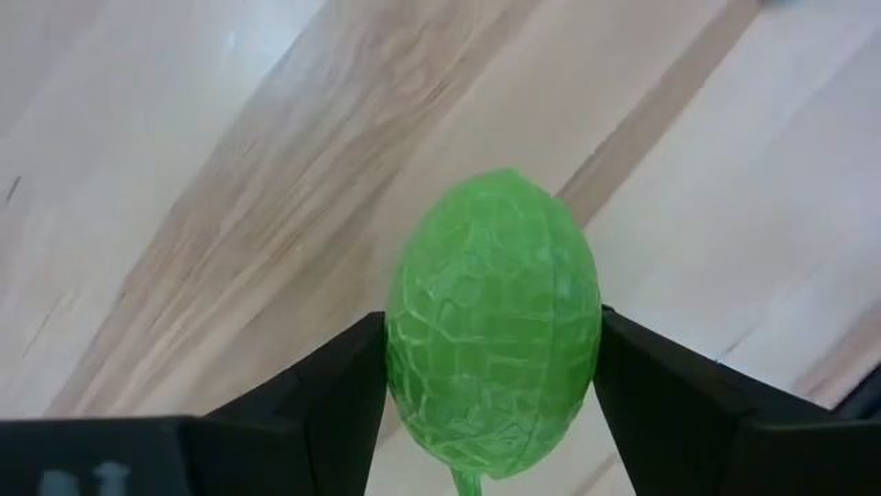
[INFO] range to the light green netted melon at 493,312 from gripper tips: 3.0 cm
